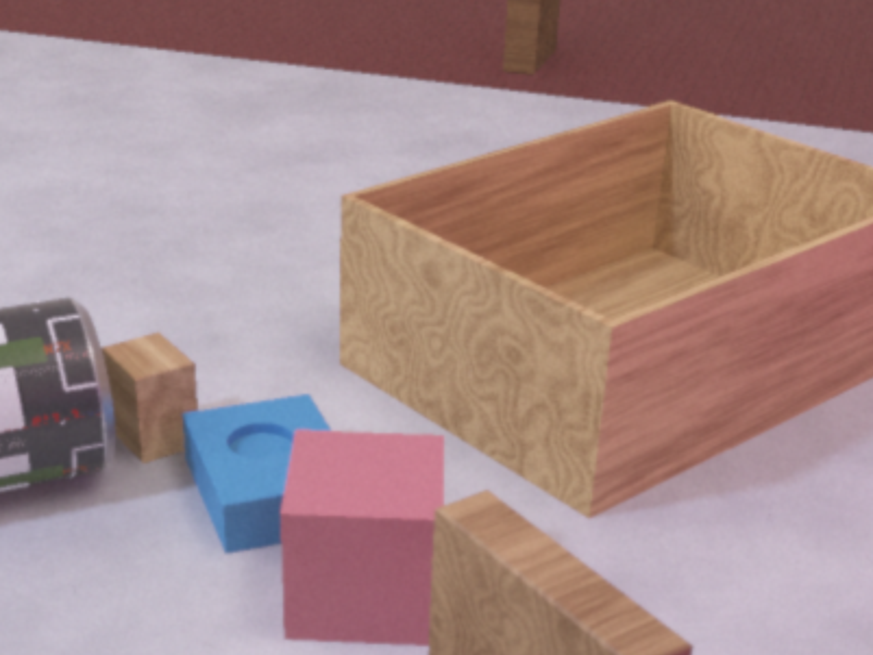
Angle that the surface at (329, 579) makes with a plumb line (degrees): 0
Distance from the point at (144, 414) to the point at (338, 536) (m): 0.131
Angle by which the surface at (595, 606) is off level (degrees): 0
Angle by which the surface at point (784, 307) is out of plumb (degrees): 0
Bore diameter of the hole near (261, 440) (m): 0.025
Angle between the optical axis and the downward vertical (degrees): 63
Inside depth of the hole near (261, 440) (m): 0.005
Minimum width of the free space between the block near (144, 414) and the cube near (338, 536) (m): 0.079
